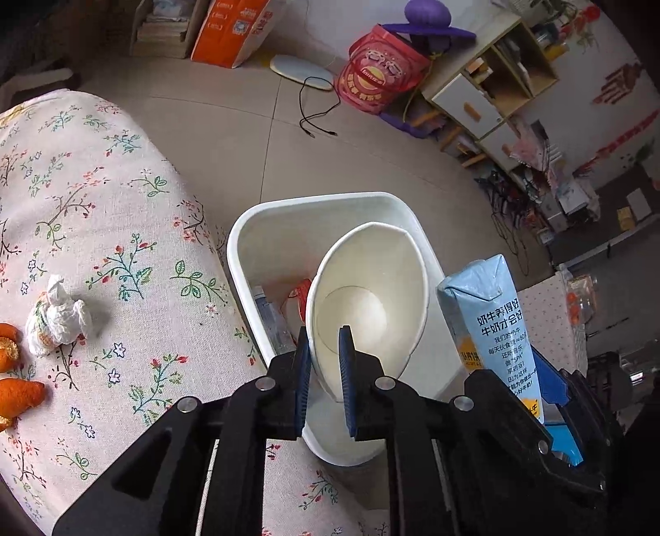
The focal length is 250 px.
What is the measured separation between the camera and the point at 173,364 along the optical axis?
0.128m

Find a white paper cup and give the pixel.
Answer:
(366,304)

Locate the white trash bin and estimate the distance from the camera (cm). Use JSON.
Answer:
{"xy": [247, 243], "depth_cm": 19.4}

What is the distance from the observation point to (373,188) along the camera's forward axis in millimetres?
702

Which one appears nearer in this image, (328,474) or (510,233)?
(328,474)

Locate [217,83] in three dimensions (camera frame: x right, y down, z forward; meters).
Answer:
(-0.328, -0.579, 0.565)

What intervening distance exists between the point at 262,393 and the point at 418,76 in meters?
1.098

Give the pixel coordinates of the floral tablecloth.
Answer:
[102, 205]

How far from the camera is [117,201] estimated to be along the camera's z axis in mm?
134

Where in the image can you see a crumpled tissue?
(55, 316)

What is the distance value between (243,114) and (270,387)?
0.709 metres

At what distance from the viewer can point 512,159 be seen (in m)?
1.033

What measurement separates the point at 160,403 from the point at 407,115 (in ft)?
4.161

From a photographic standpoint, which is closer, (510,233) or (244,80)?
(244,80)

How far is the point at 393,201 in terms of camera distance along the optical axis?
276mm

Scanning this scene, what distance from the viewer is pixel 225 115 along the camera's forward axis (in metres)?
0.540

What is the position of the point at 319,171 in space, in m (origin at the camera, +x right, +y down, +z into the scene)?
(-0.014, -0.261, 0.619)

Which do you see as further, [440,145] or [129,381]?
[440,145]

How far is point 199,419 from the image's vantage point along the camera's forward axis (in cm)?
6.0

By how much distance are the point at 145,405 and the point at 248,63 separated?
1027mm

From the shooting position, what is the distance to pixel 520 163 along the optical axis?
104.9 centimetres
